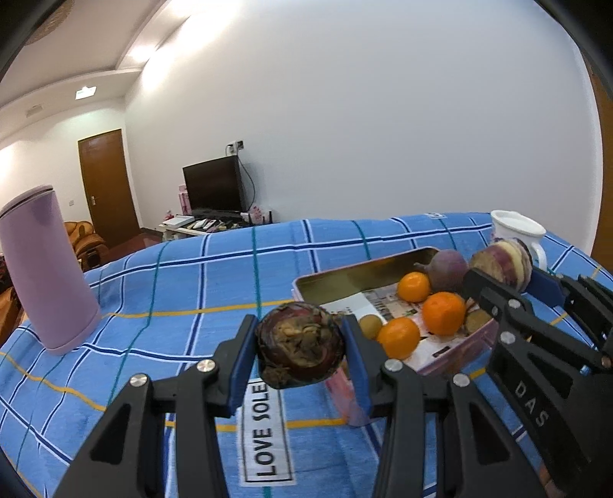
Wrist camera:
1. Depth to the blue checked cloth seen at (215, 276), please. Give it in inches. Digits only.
12.1
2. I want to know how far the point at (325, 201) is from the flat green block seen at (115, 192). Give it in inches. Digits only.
not found
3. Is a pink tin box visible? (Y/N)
Y
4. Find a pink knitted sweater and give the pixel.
not visible
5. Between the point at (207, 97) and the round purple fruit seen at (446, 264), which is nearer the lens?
round purple fruit seen at (446, 264)
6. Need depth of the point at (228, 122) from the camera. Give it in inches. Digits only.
62.5
